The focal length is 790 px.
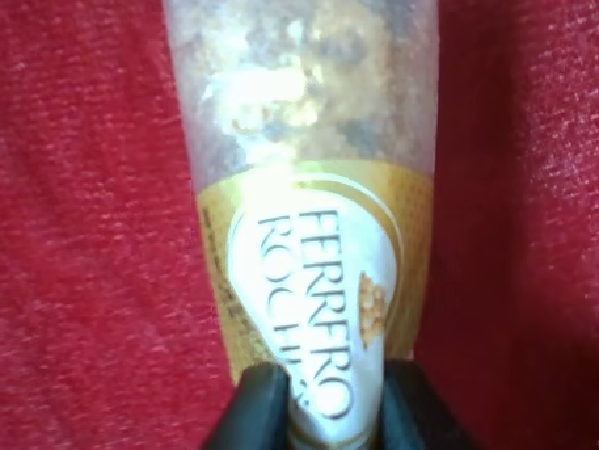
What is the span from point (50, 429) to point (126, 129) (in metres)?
0.074

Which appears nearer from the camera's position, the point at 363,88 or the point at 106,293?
the point at 363,88

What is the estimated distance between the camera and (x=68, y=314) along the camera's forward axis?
0.188m

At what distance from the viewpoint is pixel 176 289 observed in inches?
7.21

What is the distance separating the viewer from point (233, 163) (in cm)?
10.3

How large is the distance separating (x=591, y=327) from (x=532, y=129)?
0.142ft

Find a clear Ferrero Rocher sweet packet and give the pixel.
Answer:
(309,169)

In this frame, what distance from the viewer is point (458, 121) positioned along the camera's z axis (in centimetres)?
16.8

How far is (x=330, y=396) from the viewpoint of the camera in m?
0.095

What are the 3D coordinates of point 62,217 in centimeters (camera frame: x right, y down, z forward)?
(-5.5, -0.2, 18.6)

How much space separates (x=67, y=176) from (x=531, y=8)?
10.8cm

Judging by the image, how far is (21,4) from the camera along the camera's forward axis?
0.182 meters

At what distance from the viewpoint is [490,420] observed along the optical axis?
173 millimetres

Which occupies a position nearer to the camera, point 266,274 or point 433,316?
point 266,274

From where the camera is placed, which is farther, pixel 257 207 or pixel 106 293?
pixel 106 293

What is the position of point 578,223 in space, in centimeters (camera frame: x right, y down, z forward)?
(5.8, 0.0, 16.6)

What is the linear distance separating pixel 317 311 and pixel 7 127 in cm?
11.9

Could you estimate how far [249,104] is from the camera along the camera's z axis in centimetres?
10.3
